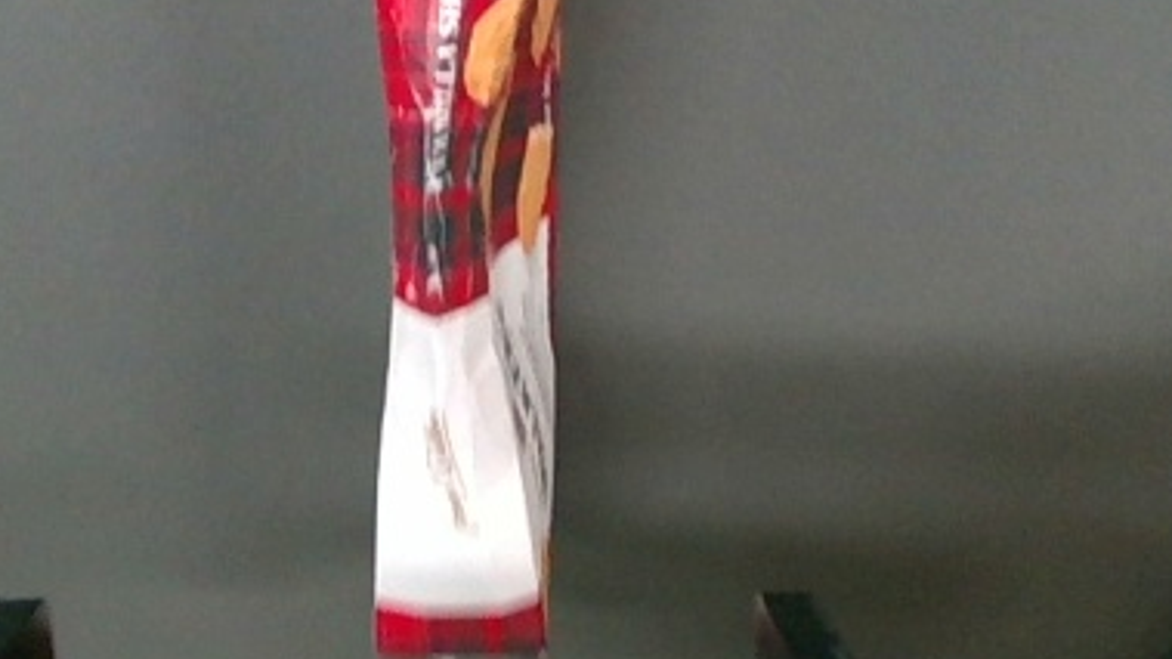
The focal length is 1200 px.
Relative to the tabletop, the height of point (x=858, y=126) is 0 cm.
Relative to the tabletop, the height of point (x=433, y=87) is 11 cm.
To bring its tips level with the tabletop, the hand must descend 21 cm.
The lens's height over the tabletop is 35 cm.
